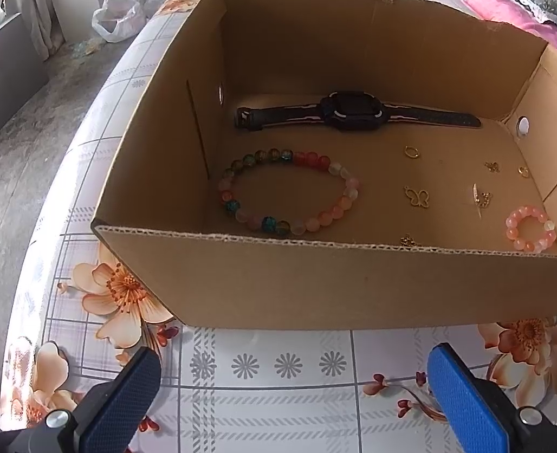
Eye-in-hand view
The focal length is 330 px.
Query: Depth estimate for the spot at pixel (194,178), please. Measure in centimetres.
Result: approximately 19.4 cm
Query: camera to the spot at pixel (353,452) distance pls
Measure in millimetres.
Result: approximately 145 mm
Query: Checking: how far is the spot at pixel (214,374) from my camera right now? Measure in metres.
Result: approximately 0.169 m
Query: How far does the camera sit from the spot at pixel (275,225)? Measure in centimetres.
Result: approximately 21.0 cm
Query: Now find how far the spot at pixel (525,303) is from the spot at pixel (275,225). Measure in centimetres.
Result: approximately 15.6 cm
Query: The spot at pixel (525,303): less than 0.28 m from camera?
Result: yes
